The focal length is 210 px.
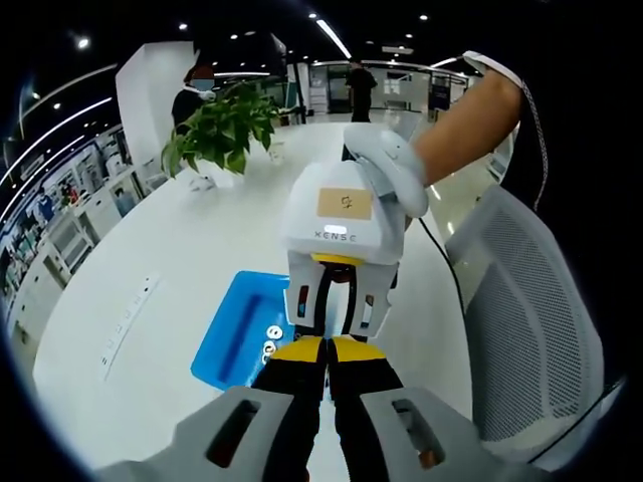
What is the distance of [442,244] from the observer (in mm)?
375

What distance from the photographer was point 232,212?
1.723 ft

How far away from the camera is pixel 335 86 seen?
16.804 ft

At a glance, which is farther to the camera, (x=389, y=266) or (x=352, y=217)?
(x=389, y=266)

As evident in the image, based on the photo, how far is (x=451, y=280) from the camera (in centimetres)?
30.6

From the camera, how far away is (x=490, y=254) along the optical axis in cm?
28.3

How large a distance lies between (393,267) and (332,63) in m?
6.934

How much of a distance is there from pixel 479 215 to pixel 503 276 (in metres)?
0.118

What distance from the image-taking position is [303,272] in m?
0.165

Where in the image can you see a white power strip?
[125,321]

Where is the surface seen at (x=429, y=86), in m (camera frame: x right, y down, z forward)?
(3.017, -4.458, 4.344)

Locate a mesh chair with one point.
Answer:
[522, 300]

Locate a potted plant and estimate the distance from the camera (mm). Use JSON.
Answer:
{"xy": [226, 127], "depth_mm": 459}

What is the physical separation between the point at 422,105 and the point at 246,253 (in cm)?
666.3

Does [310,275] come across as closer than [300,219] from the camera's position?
No

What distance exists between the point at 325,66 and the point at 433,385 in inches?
277.53

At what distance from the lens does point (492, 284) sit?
0.265 m

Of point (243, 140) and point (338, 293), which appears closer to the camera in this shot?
point (338, 293)

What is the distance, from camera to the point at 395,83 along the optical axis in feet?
15.192

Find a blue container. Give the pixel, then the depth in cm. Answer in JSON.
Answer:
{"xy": [234, 337], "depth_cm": 25.4}

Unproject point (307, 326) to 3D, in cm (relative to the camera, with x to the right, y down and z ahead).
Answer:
(-1.4, 6.9, 16.2)
